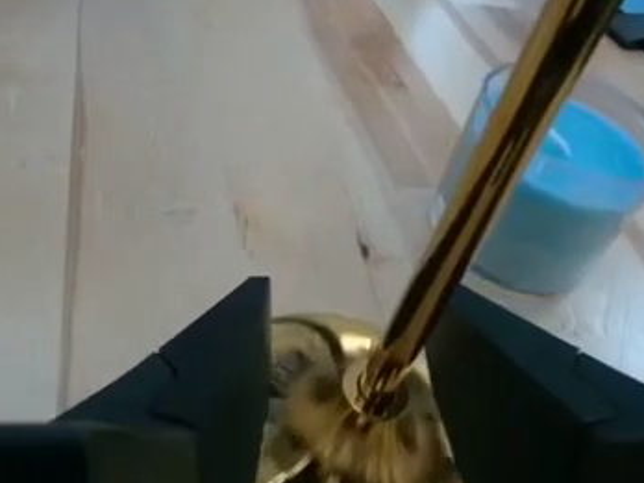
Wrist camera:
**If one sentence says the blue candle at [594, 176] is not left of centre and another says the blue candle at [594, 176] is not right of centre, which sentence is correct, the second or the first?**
The first.

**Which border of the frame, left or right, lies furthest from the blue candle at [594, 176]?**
Left.

